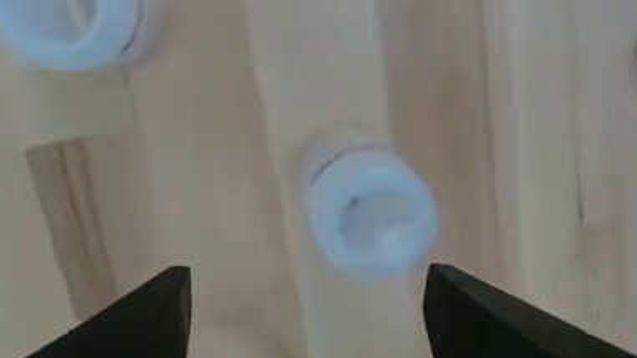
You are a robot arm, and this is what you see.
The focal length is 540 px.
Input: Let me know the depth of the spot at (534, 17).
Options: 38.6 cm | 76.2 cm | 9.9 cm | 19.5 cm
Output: 19.5 cm
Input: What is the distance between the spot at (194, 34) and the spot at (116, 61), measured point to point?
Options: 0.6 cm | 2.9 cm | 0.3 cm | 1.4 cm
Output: 2.9 cm
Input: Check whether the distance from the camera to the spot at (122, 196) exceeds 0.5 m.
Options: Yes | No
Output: No
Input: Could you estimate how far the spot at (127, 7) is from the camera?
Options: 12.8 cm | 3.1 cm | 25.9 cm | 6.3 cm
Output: 12.8 cm
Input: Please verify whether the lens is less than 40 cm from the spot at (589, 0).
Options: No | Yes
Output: Yes
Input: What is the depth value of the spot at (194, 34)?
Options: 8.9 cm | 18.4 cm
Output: 18.4 cm
